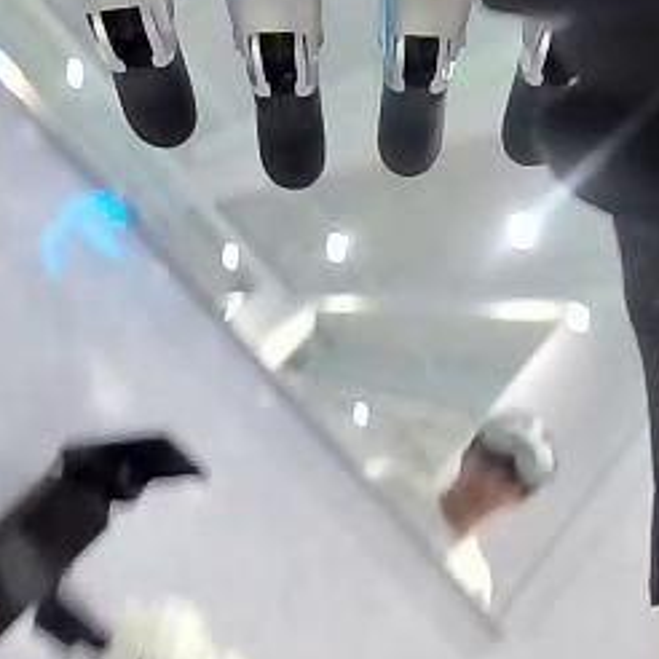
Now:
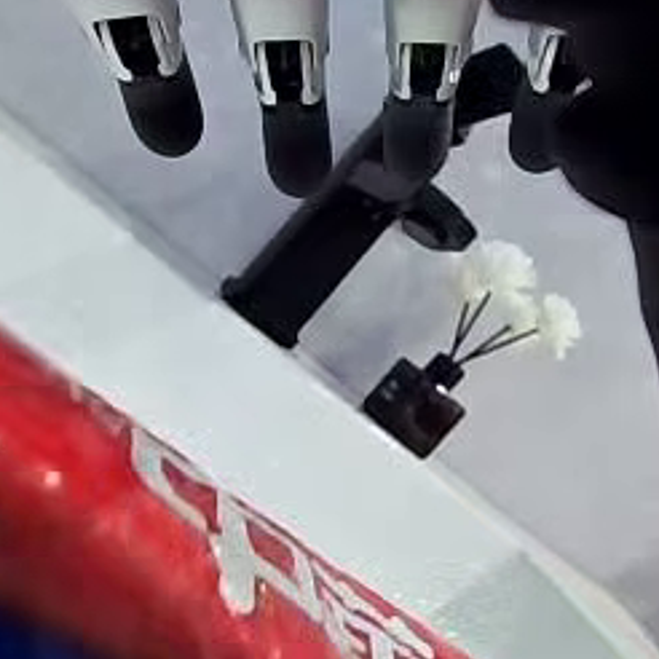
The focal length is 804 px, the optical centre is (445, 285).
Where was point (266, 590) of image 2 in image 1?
out of view
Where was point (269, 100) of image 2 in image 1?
on the gripper
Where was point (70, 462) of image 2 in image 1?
out of view
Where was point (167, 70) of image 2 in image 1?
on the gripper
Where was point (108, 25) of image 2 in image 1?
on the gripper
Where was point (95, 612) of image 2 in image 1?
out of view
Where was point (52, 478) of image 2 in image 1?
out of view
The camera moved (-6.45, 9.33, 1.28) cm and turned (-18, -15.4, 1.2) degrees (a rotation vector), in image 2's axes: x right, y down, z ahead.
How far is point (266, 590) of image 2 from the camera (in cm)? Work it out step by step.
Same point in image 1: out of view, so can't triangulate
Depth: about 8.4 cm
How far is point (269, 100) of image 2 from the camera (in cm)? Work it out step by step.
Same point in image 1: it moves with the camera, so can't triangulate
Depth: about 17.1 cm
